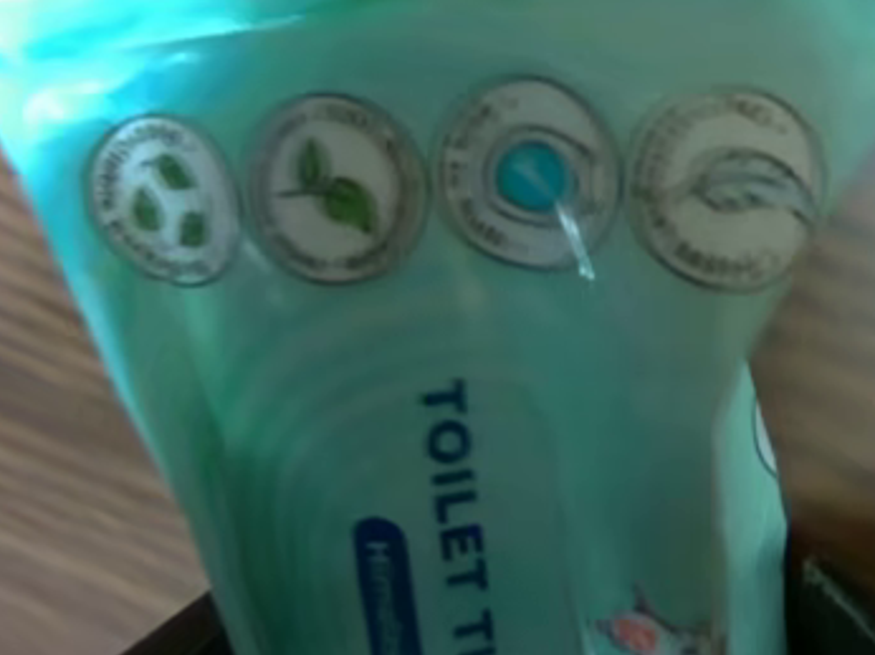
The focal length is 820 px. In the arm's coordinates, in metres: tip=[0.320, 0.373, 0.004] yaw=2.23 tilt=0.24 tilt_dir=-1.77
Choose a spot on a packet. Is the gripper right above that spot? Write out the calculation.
Packet: pixel (438, 127)
Spot straight below the gripper: (539, 603)
Offset right in the picture ≈ -0.007 m
Offset up in the picture ≈ 0.055 m
Picture right, in the arm's axes = (cos(yaw), sin(yaw)) = (cos(2.23), sin(2.23)) = (-0.612, 0.790)
Picture up, in the arm's axes = (-sin(yaw), cos(yaw)) = (-0.790, -0.612)
Move = offset right * picture right + offset up * picture up = -0.007 * (-0.612, 0.790) + 0.055 * (-0.790, -0.612) = (-0.039, -0.039) m
Target = tip + move = (0.320, 0.373) + (-0.039, -0.039) = (0.281, 0.334) m
Length of the move = sqrt((-0.039)^2 + (-0.039)^2) = 0.055 m
Lined up (within 0.02 m)? 0.055 >= 0.02, so no
